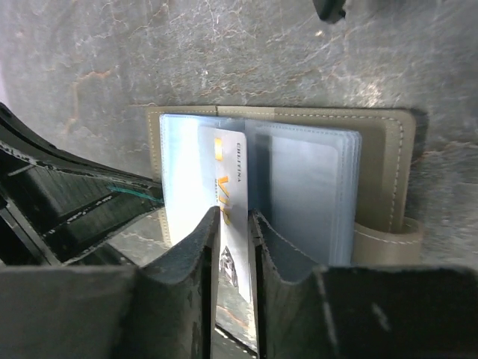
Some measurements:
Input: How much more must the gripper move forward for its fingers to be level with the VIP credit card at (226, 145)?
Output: The VIP credit card at (226, 145): 2.2 centimetres.
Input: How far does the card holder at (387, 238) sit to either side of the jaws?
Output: Estimate: 5.5 centimetres to the right.
